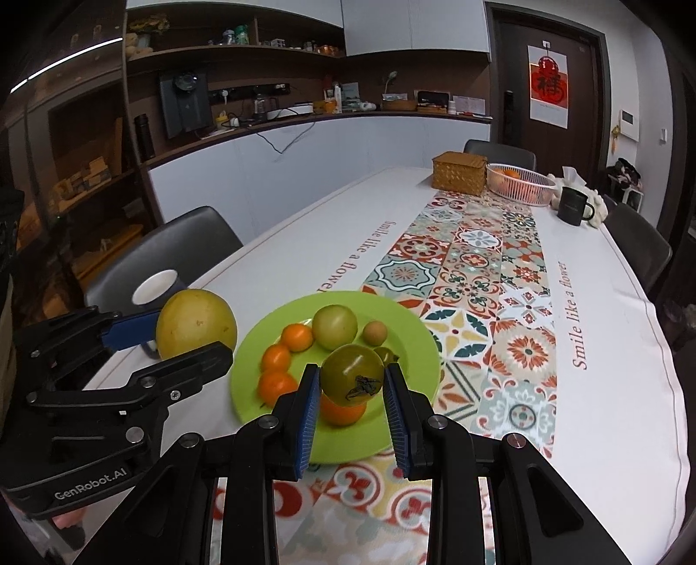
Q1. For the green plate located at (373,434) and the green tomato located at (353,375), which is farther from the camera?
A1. The green plate is the more distant one.

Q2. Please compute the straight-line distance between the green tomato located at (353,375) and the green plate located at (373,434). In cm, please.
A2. Best guess: 12.8 centimetres.

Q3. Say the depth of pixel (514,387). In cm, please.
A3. Around 24.0 centimetres.

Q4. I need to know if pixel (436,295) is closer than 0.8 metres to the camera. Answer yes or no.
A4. yes

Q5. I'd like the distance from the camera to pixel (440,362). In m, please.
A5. I'd estimate 0.279 metres.

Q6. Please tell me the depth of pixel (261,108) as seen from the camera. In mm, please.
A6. About 1229 millimetres from the camera.

